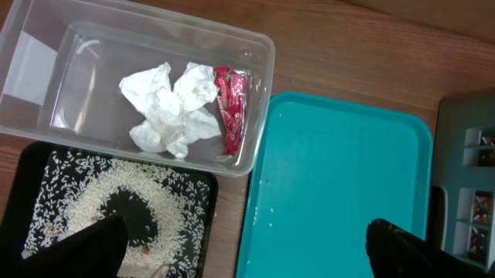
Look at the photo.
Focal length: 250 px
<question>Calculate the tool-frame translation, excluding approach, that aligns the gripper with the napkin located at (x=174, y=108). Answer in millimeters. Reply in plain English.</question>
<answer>Move the gripper 105 millimetres to the left and 45 millimetres down.</answer>
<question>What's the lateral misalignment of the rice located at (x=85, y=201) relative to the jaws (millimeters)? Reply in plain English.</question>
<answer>241 millimetres to the left or so.</answer>
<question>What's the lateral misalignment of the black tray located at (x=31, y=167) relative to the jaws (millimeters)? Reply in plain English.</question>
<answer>315 millimetres to the left or so.</answer>
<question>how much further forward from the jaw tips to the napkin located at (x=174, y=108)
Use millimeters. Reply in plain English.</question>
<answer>Around 270 millimetres forward.</answer>
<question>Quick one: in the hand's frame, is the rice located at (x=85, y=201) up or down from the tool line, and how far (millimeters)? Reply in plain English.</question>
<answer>For the arm to point straight at the rice located at (x=85, y=201), its up/down shift in the gripper's own frame is 173 millimetres down.</answer>
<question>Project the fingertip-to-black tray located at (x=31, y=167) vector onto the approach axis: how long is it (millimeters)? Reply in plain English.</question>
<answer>I'd say 235 millimetres.</answer>
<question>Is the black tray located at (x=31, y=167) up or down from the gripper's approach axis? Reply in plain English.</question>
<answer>The gripper should go down.</answer>
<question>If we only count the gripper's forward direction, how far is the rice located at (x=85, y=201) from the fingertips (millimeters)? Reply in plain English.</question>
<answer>About 220 millimetres, forward only.</answer>
